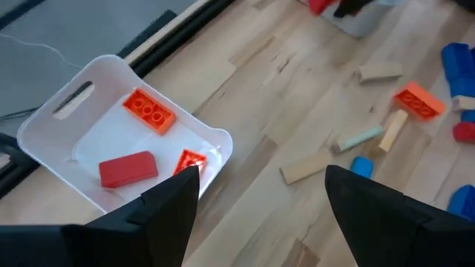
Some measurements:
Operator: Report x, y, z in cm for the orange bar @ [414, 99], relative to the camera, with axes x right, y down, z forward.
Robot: (27.7, -5.8, 37.7)
